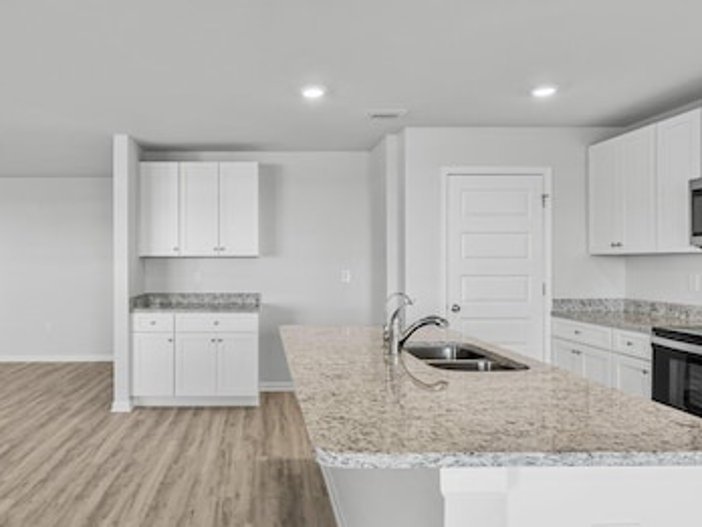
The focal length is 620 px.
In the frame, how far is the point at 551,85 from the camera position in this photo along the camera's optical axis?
13.3 feet

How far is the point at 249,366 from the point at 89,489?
2170 mm

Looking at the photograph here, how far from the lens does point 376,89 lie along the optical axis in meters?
4.00

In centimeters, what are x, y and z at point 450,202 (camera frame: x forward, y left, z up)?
(503, -76, 46)

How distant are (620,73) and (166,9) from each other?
8.65 ft

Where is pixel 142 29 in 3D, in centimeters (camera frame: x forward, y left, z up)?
(288, 99, 111)

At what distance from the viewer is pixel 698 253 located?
4.37 m

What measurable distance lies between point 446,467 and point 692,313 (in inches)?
150

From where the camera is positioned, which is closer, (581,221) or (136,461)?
(136,461)

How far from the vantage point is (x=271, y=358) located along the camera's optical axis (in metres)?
5.90

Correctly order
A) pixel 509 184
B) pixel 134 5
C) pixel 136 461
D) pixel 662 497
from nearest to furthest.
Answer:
pixel 662 497 → pixel 134 5 → pixel 136 461 → pixel 509 184

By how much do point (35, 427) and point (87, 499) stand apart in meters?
1.67

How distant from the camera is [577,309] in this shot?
5.12 m

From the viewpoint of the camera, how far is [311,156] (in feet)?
19.6

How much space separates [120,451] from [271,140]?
2901 mm

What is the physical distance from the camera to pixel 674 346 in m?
3.55

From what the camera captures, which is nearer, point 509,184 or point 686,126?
point 686,126

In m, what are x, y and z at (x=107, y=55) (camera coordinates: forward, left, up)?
(3.19, 1.29, 1.10)

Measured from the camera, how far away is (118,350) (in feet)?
16.2

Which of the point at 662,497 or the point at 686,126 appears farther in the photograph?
the point at 686,126

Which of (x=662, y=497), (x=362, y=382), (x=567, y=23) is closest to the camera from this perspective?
(x=662, y=497)

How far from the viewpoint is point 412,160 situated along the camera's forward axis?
5048 millimetres

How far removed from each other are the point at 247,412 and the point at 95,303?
3.44 m
